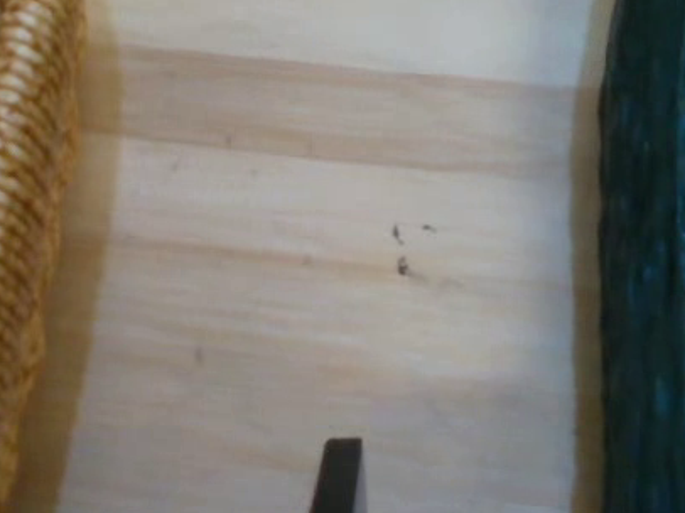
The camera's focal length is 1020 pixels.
Are the camera and point (555, 210) separated by more than 13 cm?
yes
Are the camera and point (117, 85) separated by more than 10 cm?
yes
Are the camera and point (161, 275) separated by more than 30 cm?
no
Are the camera and point (166, 179) separated by more than 10 cm?
yes
Are the camera and point (120, 189) separated by more than 50 cm?
no
Are the camera and point (550, 12) separated by more than 19 cm?
yes
depth of point (393, 54)
Use centimetres. Digits only.
25.3
